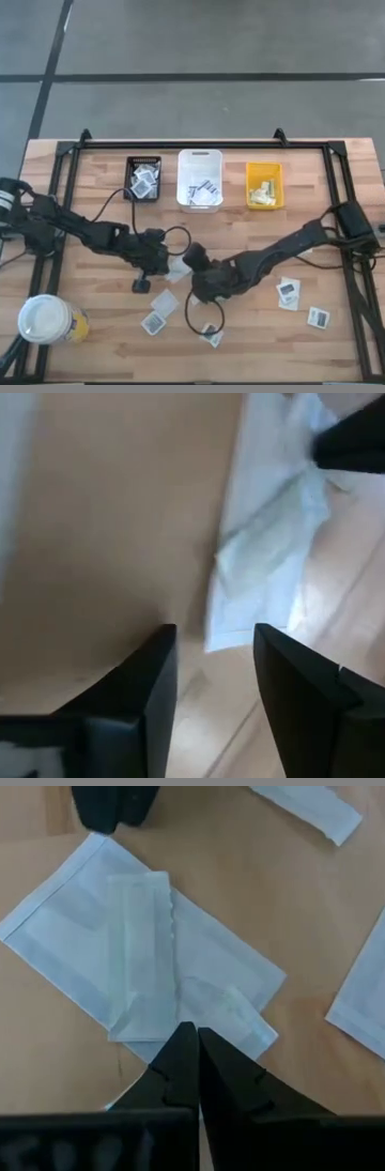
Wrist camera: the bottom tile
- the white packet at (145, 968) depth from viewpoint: 10.5 cm.
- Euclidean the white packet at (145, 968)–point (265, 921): 4.2 cm.
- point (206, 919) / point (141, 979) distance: 3.0 cm.
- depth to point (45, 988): 9.9 cm.
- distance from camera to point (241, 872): 12.0 cm.
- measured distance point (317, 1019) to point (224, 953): 3.4 cm.
